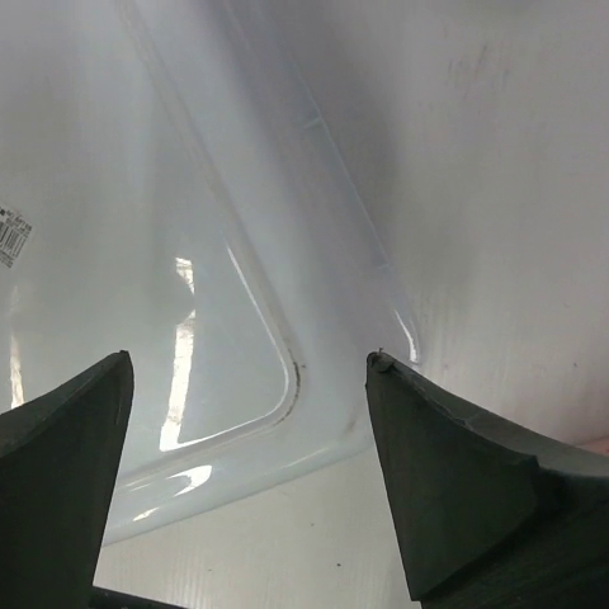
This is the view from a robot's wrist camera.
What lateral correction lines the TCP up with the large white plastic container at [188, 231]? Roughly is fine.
3 cm to the left
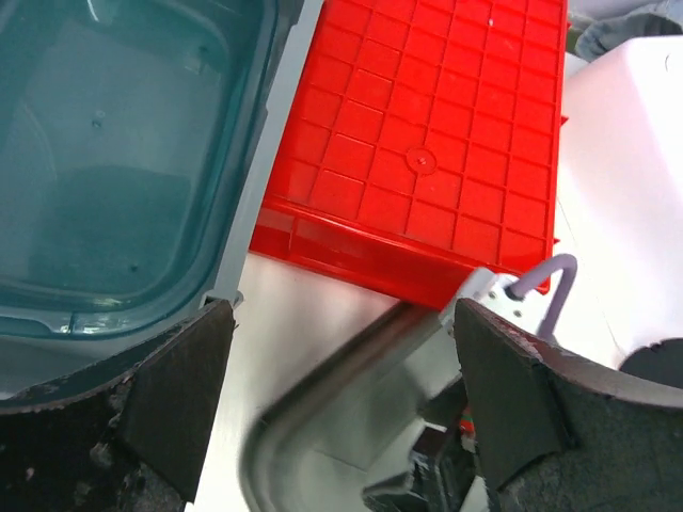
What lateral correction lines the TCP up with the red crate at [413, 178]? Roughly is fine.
6 cm to the right
